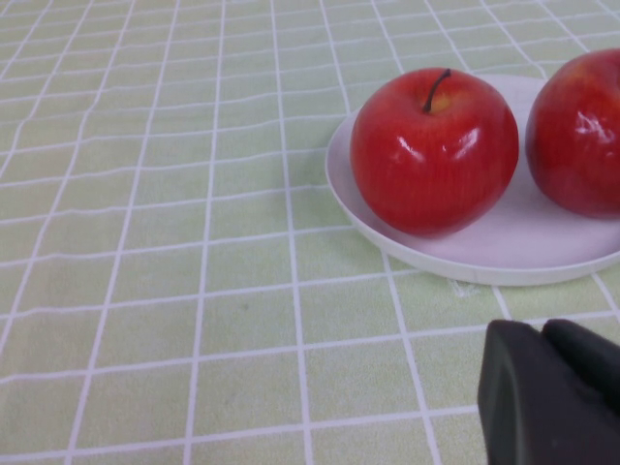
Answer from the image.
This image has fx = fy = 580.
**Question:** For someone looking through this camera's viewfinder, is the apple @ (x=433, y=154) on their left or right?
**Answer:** Right.

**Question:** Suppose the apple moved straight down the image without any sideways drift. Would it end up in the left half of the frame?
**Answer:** No.

